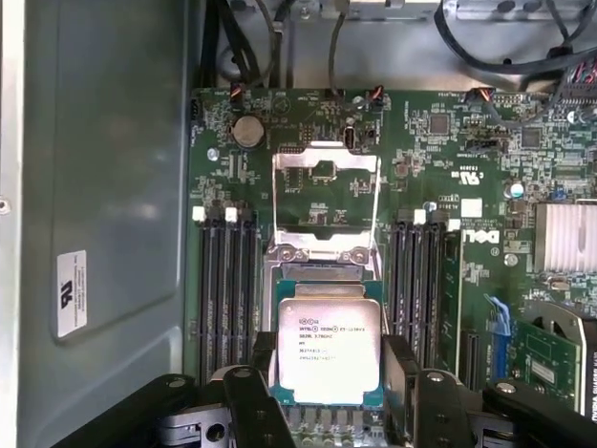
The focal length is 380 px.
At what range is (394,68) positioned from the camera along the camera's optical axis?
259 millimetres

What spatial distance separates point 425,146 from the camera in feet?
0.794

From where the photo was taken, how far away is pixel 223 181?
9.79 inches

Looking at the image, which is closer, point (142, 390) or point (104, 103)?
point (142, 390)

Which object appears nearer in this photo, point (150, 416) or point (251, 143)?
point (150, 416)

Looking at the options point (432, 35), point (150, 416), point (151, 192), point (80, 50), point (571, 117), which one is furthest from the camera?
point (432, 35)

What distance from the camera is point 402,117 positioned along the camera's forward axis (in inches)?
9.56

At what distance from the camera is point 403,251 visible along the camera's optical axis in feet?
0.783

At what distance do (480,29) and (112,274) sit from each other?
275mm

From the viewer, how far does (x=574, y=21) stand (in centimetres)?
24.9

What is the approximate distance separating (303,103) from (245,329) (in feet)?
0.497

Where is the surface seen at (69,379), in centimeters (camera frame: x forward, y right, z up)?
(13.8, -8.5, -5.8)

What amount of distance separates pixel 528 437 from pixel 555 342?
0.364 feet

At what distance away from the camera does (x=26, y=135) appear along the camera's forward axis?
0.102 meters

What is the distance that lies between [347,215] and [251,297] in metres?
0.082

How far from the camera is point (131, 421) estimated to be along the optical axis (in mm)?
86

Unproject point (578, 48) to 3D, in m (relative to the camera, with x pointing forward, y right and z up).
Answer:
(0.249, 0.186, 0.117)

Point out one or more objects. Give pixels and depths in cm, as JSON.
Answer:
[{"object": "cpu cover", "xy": [324, 246], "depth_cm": 24.0}]
